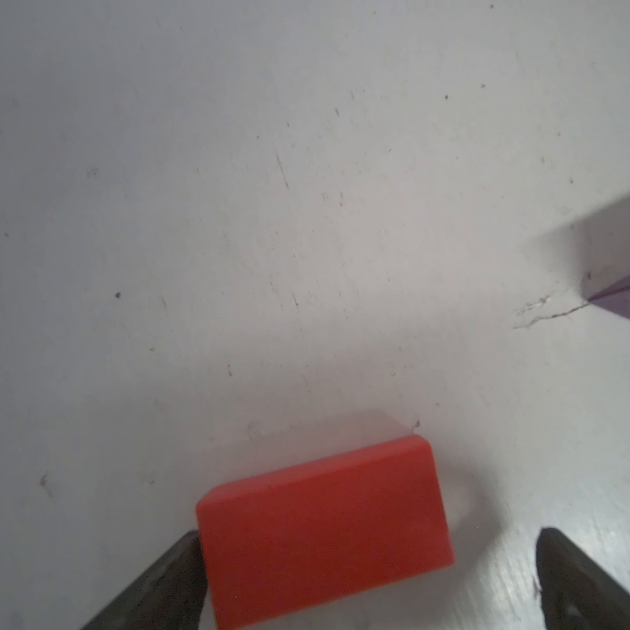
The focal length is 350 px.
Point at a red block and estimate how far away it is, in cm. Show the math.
Position in the image: (312, 532)
Edge pixels: (204, 563), (441, 500)
Apparent span = sqrt((441 - 204)**2 + (563 - 500)**2) = 245 px
Actual span ~ 6.0 cm
Distance from the camera = focal length * actual span / apparent span = 350 * 6.0 / 245 = 8.6 cm
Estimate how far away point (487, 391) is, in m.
0.11
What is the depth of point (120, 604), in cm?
6.5
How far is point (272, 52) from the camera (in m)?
0.11
